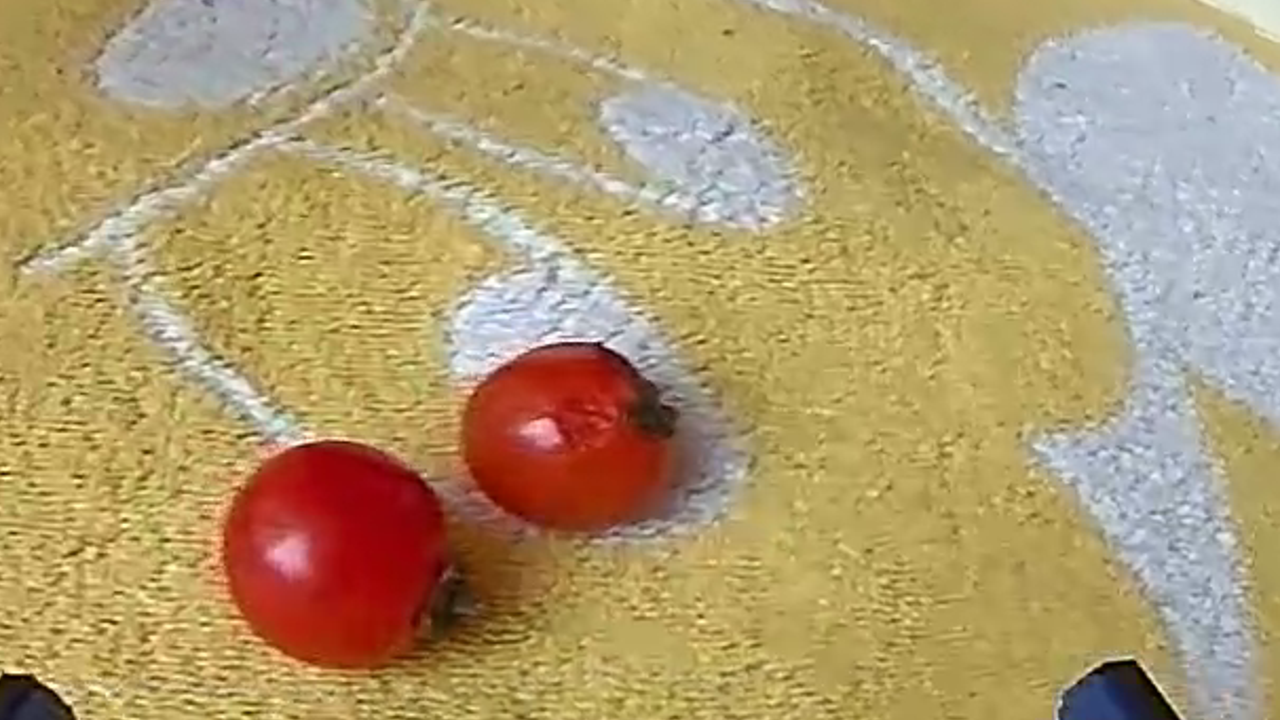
Facing the same way as the lens, would the red tomato at (339, 543) be off to your left or right? Left.
Imagine arms parked at each side of the frame. Which arm, left or right, would need to stretch less to reach the red tomato at (339, 543)? Left.
